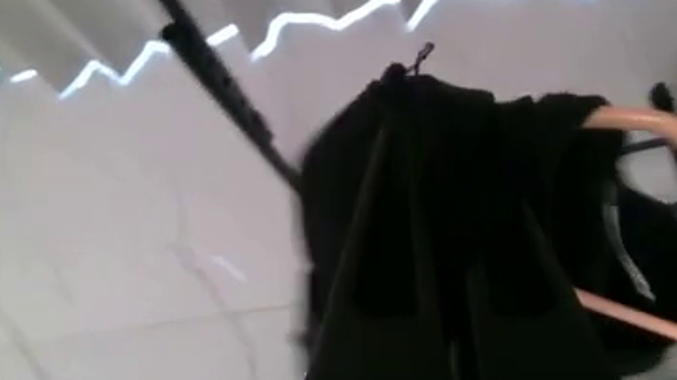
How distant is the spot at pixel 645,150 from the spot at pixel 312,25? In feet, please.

2.7

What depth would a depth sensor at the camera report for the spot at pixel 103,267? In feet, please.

4.7

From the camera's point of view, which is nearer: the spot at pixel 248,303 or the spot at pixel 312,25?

spot at pixel 248,303

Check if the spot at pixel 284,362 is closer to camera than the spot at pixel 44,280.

yes

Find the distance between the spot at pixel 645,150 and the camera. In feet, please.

3.9

